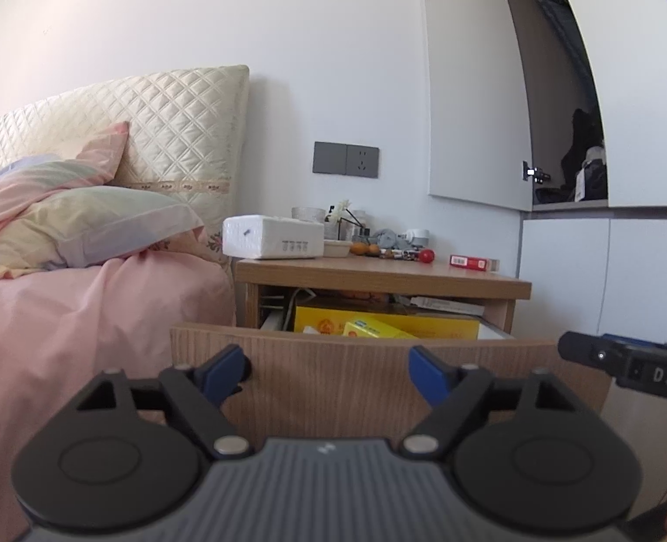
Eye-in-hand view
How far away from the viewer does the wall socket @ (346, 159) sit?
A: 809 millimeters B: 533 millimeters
A: 809 millimeters
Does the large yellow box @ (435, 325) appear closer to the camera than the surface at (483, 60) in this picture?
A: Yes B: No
A: Yes
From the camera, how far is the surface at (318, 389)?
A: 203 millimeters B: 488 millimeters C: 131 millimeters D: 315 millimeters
A: 203 millimeters
